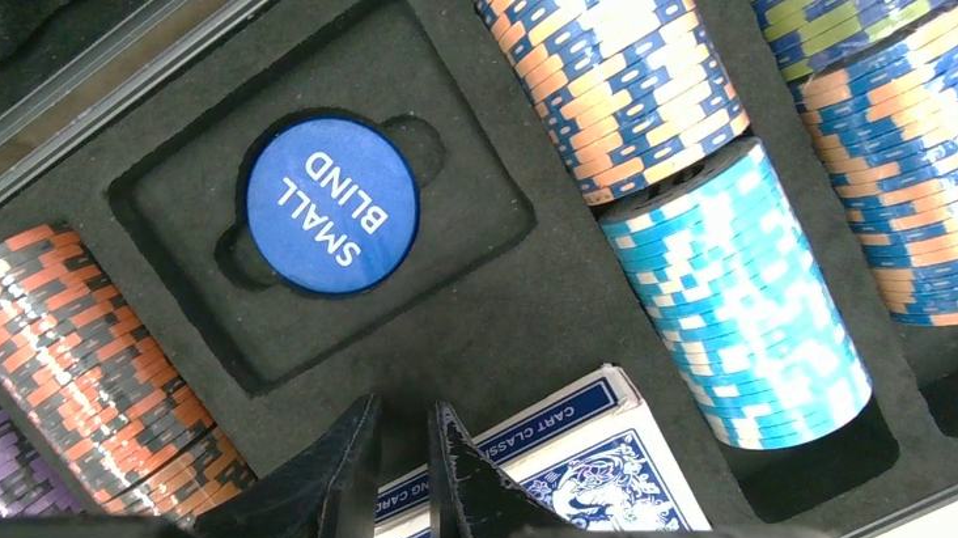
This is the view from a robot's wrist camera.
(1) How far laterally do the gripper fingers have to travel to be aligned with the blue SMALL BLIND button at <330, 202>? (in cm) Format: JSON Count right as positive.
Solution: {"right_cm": -2.1}
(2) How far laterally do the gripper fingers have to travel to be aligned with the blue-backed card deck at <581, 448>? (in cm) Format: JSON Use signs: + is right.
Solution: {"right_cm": 4.2}
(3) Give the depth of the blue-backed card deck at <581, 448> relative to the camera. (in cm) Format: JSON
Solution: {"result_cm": 13.1}
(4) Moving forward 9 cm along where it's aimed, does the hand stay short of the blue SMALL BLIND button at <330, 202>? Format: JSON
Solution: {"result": false}
